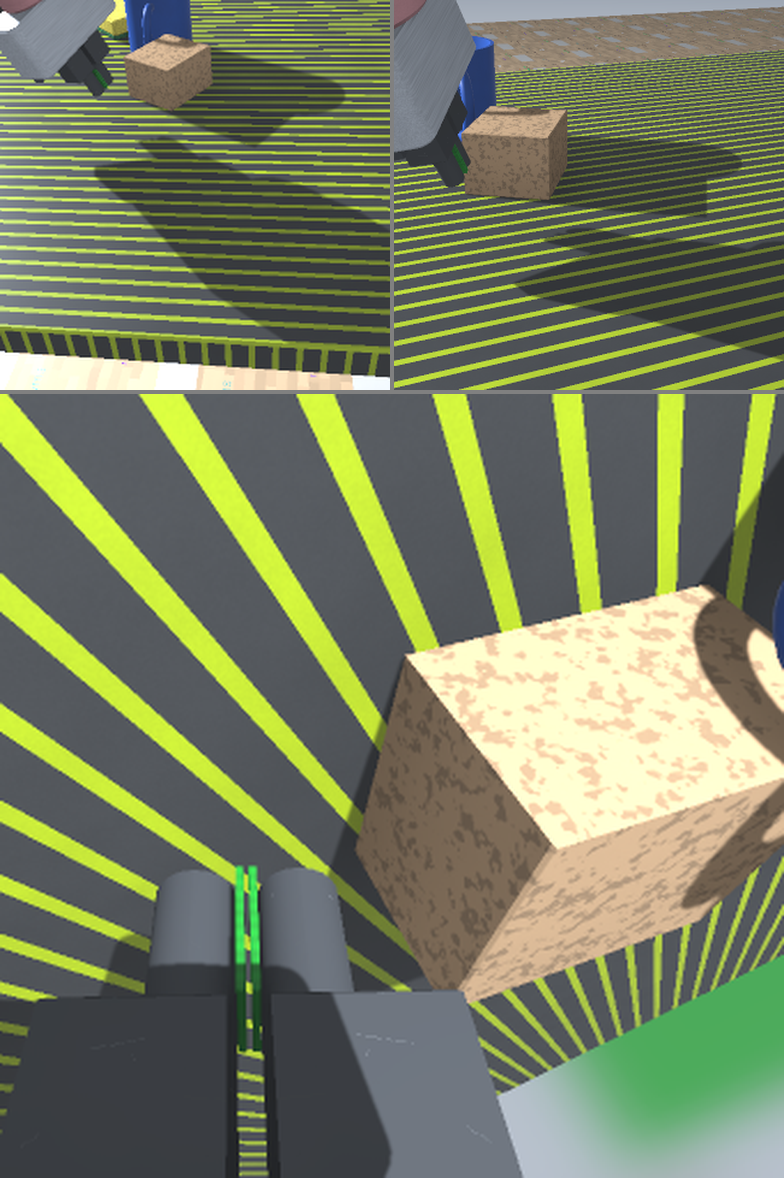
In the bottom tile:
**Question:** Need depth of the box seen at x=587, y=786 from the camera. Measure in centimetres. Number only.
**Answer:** 12.6

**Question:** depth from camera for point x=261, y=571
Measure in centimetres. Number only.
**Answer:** 11.1

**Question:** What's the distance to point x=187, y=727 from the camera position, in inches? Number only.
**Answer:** 5.0

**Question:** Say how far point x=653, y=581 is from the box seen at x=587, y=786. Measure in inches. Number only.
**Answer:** 2.4

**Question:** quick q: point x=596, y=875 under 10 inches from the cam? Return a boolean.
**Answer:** true

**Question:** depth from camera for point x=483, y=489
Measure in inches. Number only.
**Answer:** 4.8

